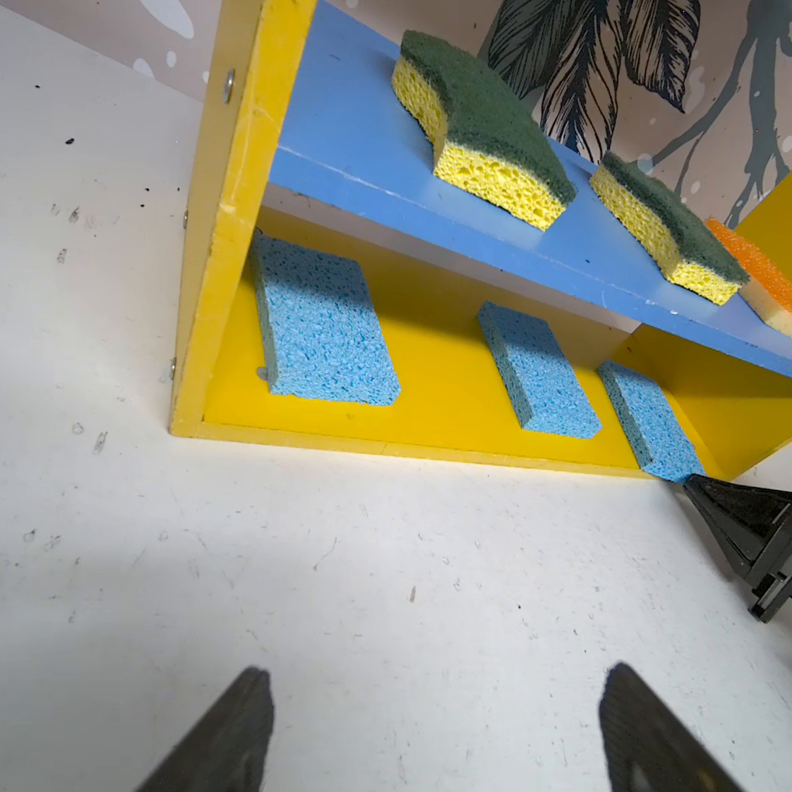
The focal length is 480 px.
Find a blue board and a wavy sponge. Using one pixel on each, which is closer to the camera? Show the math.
Blue board: at (354, 154), depth ~ 16.9 cm
Wavy sponge: at (495, 157), depth ~ 19.5 cm
Comparison: 16.9 < 19.5
Closer: blue board
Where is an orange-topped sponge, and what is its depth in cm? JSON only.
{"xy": [786, 310], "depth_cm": 35.2}
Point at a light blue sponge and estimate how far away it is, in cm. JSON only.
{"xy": [325, 348], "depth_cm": 27.9}
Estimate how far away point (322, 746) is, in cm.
18.4
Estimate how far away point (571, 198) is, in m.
0.214
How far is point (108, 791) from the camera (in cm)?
14.9
